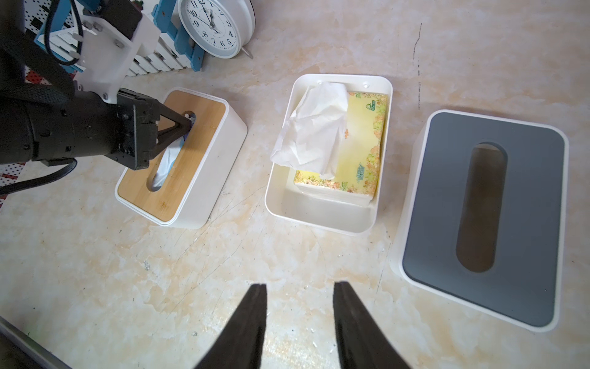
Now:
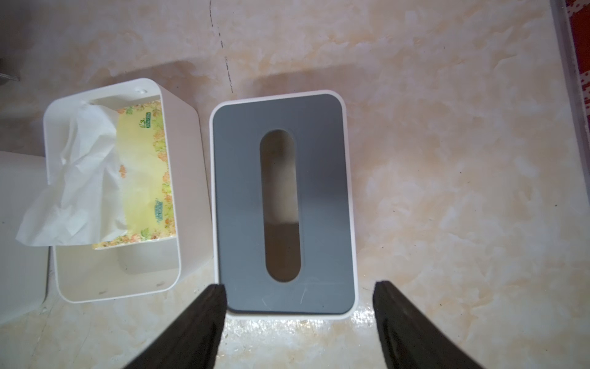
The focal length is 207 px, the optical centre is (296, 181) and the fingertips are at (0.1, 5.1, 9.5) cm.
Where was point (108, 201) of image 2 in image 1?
[333, 150]
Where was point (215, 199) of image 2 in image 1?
[419, 177]
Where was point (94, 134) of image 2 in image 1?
[327, 103]
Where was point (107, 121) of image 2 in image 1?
[342, 97]
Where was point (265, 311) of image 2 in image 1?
[444, 290]
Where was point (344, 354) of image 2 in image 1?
out of view
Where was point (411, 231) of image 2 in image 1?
out of view
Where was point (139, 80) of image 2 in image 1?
[372, 77]
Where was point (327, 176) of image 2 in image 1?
[539, 193]
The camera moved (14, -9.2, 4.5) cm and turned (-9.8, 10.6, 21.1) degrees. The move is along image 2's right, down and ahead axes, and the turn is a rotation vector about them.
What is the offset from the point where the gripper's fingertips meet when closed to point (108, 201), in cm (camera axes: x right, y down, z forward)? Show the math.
Same point in image 1: (333, 150)
Lens distortion: small
With the camera's turn undone = (333, 150) rotated by (9.8, -10.6, -21.1) degrees = (275, 109)
Parallax in x = 275 − 108 = 167 px
Pixels from centre = 275 − 296 = -21 px
Depth = (focal length × move right − pixels from centre × move ahead) / parallax = (207 × 14 − (-21) × 4.5) / 167 = (2898 − (-94.5)) / 167 = 2992.5 / 167 = 17.9 cm
Right of the camera = (x − centre x) × depth / focal length = (108 − 296) × 17.9 / 207 = -16.3 cm
Down from the camera = (y − centre y) × depth / focal length = (201 − 181) × 17.9 / 207 = 1.7 cm
From the fingertips = (right, down, depth) − fingertips = (-16.3, 1.7, 17.9) − (0.1, 5.1, 9.5) = (-16.4, -3.4, 8.4) cm
Would closing now pinch that exact spot? no
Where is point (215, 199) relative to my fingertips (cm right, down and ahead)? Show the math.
Same point in image 1: (419, 177)
Lens distortion: small
With the camera's turn undone = (419, 177) rotated by (9.8, -10.6, -21.1) degrees = (361, 108)
Parallax in x = 361 − 215 = 146 px
Pixels from centre = 361 − 296 = 65 px
Depth = (focal length × move right − pixels from centre × move ahead) / parallax = (207 × 14 − 65 × 4.5) / 146 = (2898 − 292.5) / 146 = 2605.5 / 146 = 17.8 cm
Right of the camera ≈ -7.0 cm
Down from the camera ≈ 1.4 cm
From the fingertips = (right, down, depth) − fingertips = (-7.0, 1.4, 17.8) − (0.1, 5.1, 9.5) = (-7.1, -3.7, 8.3) cm
Would closing now pinch that exact spot? no
